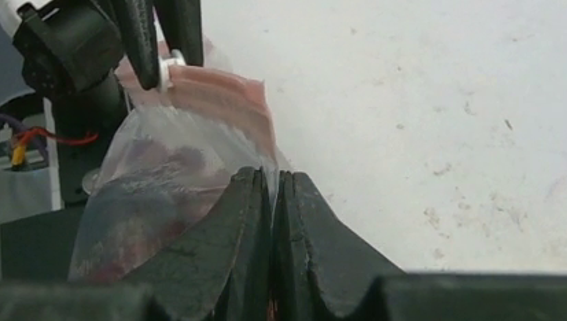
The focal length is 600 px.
What distance is the surface at (435, 220) from the camera at?
(1) 53.3 cm
(2) 28.6 cm
1
The surface at (564, 154) is how far from the camera?
(1) 57.6 cm
(2) 115.1 cm
1
Hey, which is nearer the camera, the surface at (512, 122) or the surface at (313, 207)?
(1) the surface at (313, 207)
(2) the surface at (512, 122)
1
Depth estimate for the surface at (563, 121), please.
(1) 15.8 cm
(2) 8.2 cm
(3) 30.8 cm
(4) 59.7 cm
4
